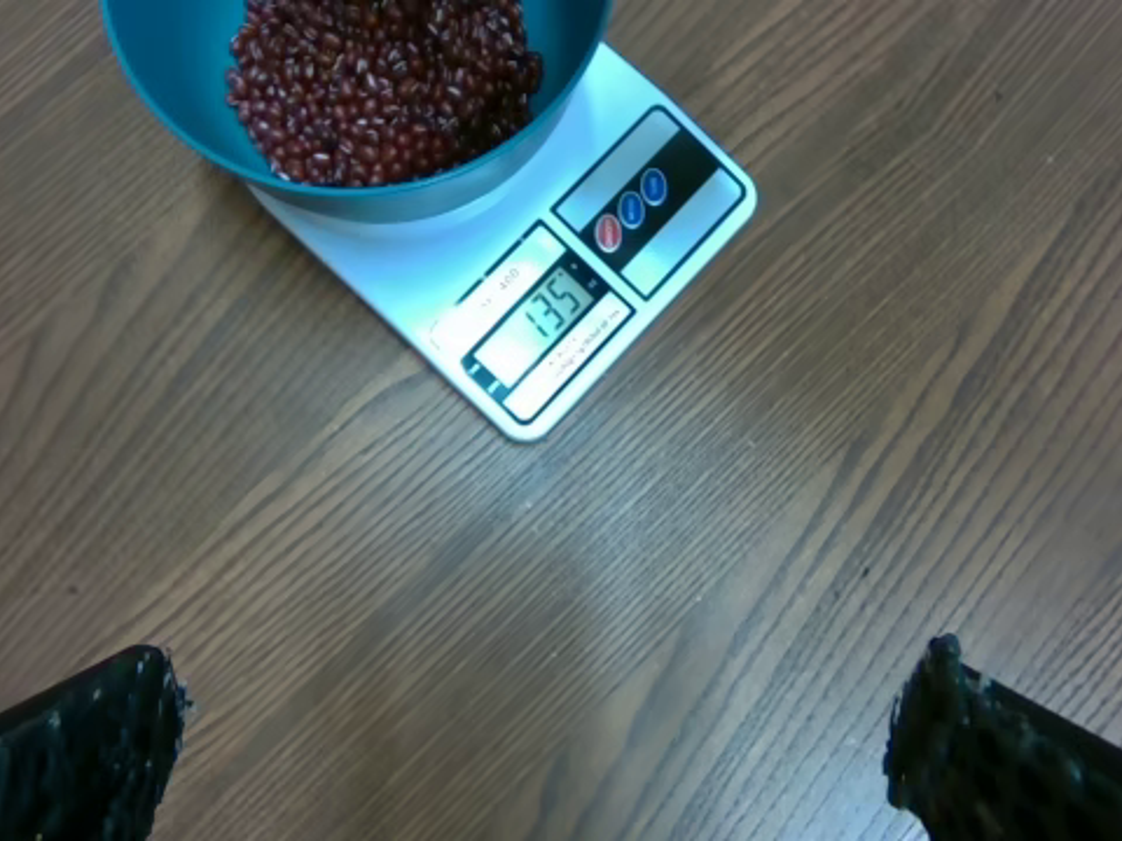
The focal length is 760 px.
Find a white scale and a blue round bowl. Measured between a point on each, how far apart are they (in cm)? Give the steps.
White scale: at (538, 276), depth ≈ 31.3 cm
Blue round bowl: at (169, 85), depth ≈ 25.3 cm
Gap in the image plane ≈ 13.4 cm
Depth gap = 31.3 - 25.3 = 6.0 cm
Straight-line distance = √(gap in the image plane² + depth gap²) = √(13.4² + 6.0²) = 14.7 cm
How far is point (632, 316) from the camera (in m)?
0.316
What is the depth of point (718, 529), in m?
0.319
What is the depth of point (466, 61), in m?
0.292
